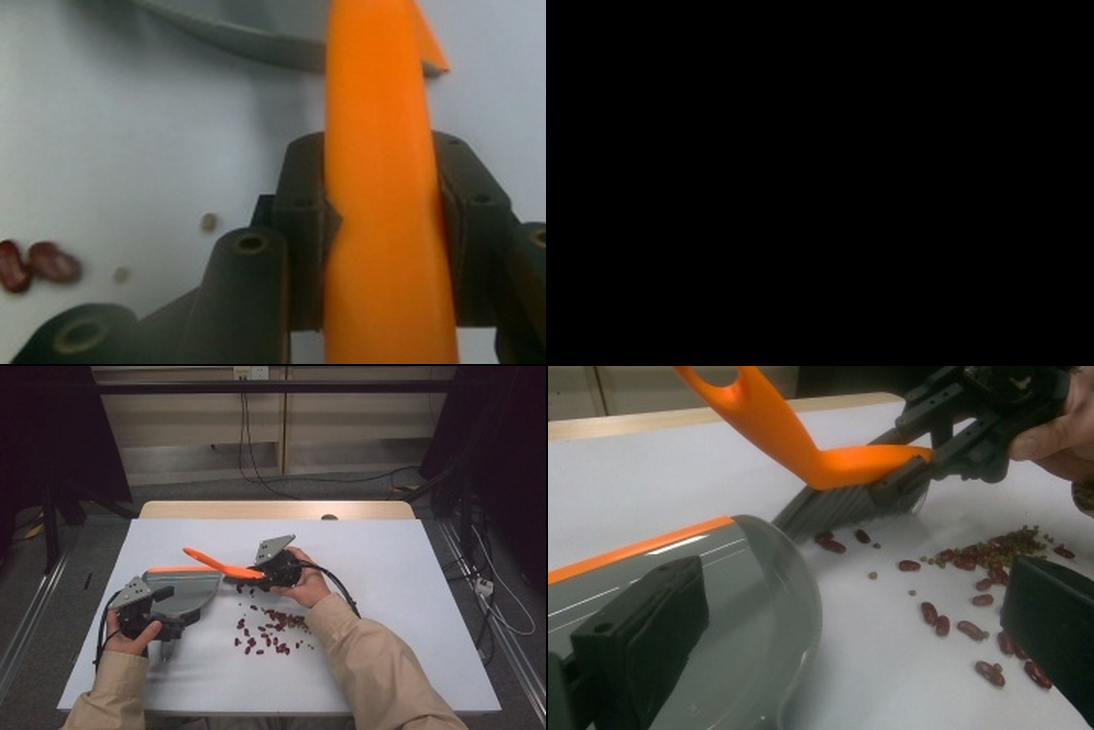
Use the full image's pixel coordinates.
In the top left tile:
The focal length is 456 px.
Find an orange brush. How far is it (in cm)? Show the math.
Location: (383, 103)
Edges: (325, 147), (432, 142)
Size in pixels = sqrt((432 - 325)^2 + (147 - 142)^2) = 107 px
Physical size ≈ 2.0 cm
Depth = focal length * physical size / size in pixels = 456 * 2.0 / 107 = 8.5 cm
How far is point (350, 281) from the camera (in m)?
0.075
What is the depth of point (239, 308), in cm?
5.6
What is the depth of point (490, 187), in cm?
7.9
